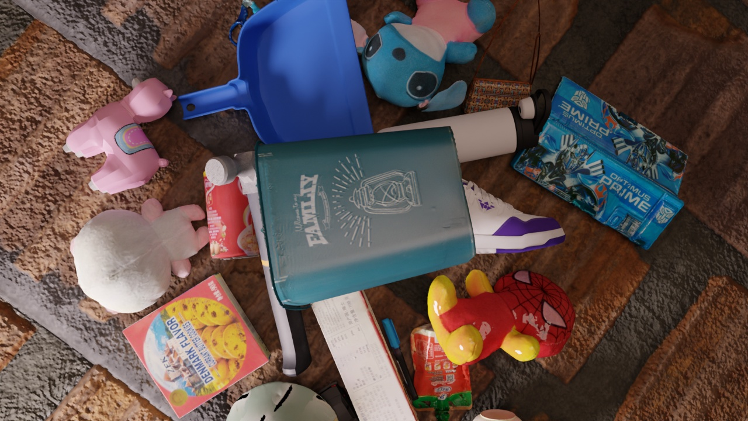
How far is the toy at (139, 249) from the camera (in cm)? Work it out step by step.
Edges: (70, 243), (208, 243)
Real span parallel to the image plane ≈ 18.4 cm
Apparent span = 208 − 70 = 138 px
Focal length ≈ 540 px
Depth = focal length × real span ÷ apparent span = 540 × 18.4 ÷ 138 = 72.0 cm
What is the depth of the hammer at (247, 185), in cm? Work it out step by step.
Edges: (226, 156), (293, 376)
Real span parallel to the image plane ≈ 31.0 cm
Apparent span = √((293 − 226)² + (376 − 156)²) = 230 px
Depth = focal length × real span ÷ apparent span = 540 × 31.0 ÷ 230 = 72.8 cm
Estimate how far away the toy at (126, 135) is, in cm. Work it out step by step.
Edges: (77, 157), (165, 85)
Real span parallel to the image plane ≈ 15.5 cm
Apparent span = √((165 − 77)² + (157 − 85)²) = 114 px
Depth = focal length × real span ÷ apparent span = 540 × 15.5 ÷ 114 = 73.4 cm
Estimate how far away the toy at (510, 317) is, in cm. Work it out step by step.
Edges: (429, 320), (574, 311)
Real span parallel to the image plane ≈ 20.0 cm
Apparent span = √((574 − 429)² + (320 − 311)²) = 145 px
Depth = focal length × real span ÷ apparent span = 540 × 20.0 ÷ 145 = 74.5 cm
